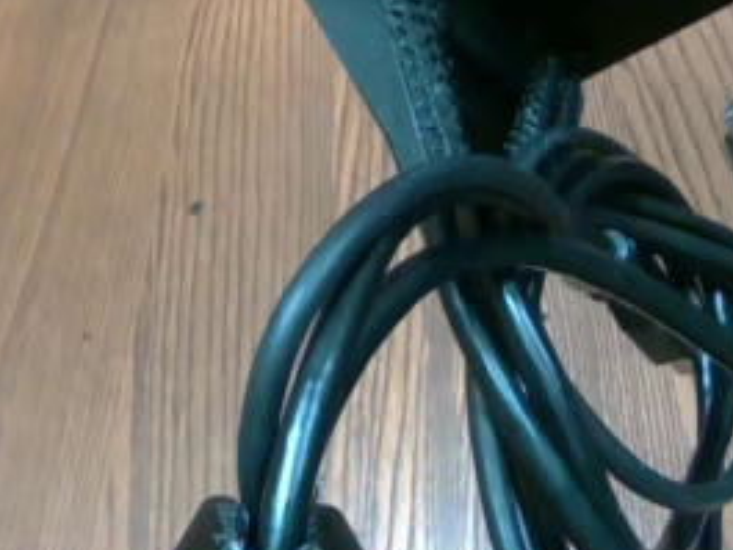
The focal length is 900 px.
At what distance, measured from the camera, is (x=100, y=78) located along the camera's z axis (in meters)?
0.66

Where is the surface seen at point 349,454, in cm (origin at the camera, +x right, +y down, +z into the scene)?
(-0.9, 8.5, 43.5)

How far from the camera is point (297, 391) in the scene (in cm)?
9.1

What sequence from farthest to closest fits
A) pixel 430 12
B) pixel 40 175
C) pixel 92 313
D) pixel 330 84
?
pixel 40 175
pixel 330 84
pixel 92 313
pixel 430 12

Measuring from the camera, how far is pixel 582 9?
0.615ft

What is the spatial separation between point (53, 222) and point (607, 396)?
0.37 m

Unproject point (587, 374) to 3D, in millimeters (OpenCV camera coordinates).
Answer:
(98, 44, 420)

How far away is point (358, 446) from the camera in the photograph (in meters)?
0.44

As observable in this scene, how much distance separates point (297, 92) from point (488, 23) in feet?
1.35

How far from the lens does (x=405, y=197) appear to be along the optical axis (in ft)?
0.34

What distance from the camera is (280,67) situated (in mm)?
596

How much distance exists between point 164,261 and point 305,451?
1.524 ft

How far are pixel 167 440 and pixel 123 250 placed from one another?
141 mm

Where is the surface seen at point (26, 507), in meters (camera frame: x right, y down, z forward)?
(-0.184, 0.125, 0.477)

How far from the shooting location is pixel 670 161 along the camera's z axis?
0.46m

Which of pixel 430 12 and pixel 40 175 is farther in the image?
pixel 40 175

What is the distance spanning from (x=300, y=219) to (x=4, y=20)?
40.2 cm

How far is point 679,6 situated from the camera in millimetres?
183

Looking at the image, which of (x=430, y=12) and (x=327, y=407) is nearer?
(x=327, y=407)

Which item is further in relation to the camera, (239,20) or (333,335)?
(239,20)

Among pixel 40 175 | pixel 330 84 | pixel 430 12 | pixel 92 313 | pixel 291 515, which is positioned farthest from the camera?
pixel 40 175

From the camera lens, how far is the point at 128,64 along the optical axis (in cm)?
65.1
